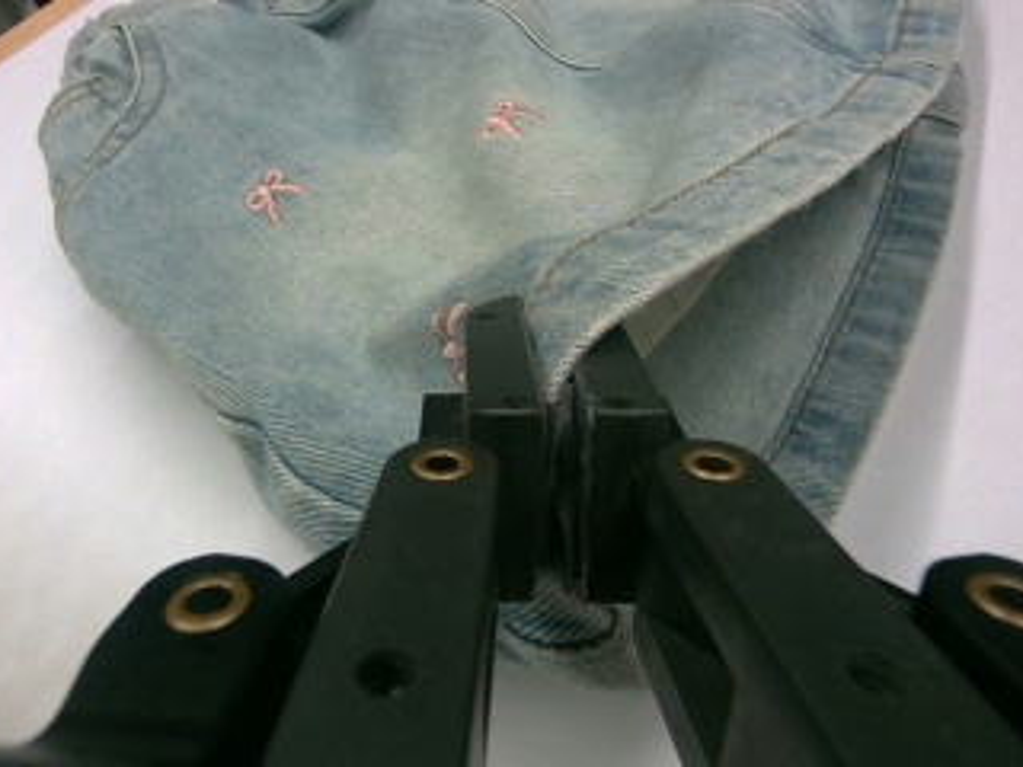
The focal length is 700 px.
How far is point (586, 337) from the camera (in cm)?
9.8
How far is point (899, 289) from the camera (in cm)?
16.5
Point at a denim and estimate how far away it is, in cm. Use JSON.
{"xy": [343, 167], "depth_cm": 22.0}
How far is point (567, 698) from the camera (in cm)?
13.5
